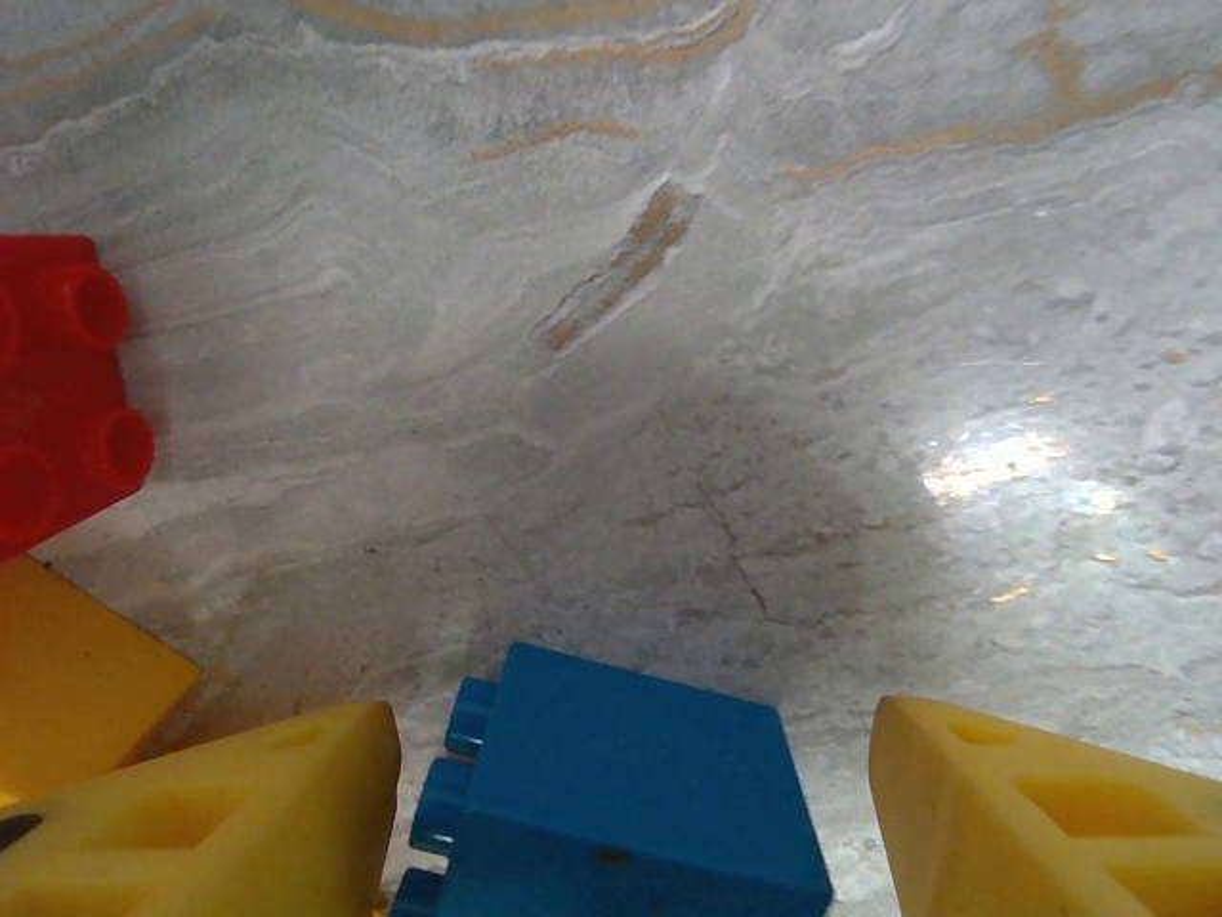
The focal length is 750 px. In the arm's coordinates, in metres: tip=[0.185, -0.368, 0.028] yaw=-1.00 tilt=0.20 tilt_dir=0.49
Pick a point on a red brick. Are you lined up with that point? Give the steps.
Red brick: pixel (67, 392)
Where the gripper would land: (630, 741)
Offset right in the image ≈ -0.060 m
Offset up in the image ≈ 0.045 m
Image right, in the arm's axes = (cos(yaw), sin(yaw)) = (cos(-1.00), sin(-1.00)) = (0.540, -0.841)
Image up, in the arm's axes = (-sin(yaw), cos(yaw)) = (0.841, 0.540)
Move = offset right × image right + offset up × image up = -0.060 × (0.540, -0.841) + 0.045 × (0.841, 0.540) = (0.005, 0.075) m
New position = tip + move = (0.185, -0.368) + (0.005, 0.075) = (0.190, -0.293) m
Length of the move = √(0.005² + 0.075²) = 0.075 m
Lined up (within 0.02 m)? 0.075 ≥ 0.02, so no
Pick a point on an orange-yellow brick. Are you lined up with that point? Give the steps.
Orange-yellow brick: pixel (67, 677)
Where the gripper would land: (630, 741)
Offset right in the image ≈ -0.067 m
Offset up in the image ≈ 0.010 m
Image right, in the arm's axes = (cos(yaw), sin(yaw)) = (cos(-1.00), sin(-1.00)) = (0.540, -0.841)
Image up, in the arm's axes = (-sin(yaw), cos(yaw)) = (0.841, 0.540)
Move = offset right × image right + offset up × image up = -0.067 × (0.540, -0.841) + 0.010 × (0.841, 0.540) = (-0.028, 0.062) m
New position = tip + move = (0.185, -0.368) + (-0.028, 0.062) = (0.157, -0.306) m
Length of the move = √((-0.028)² + 0.062²) = 0.068 m
Lined up (within 0.02 m)? 0.068 ≥ 0.02, so no
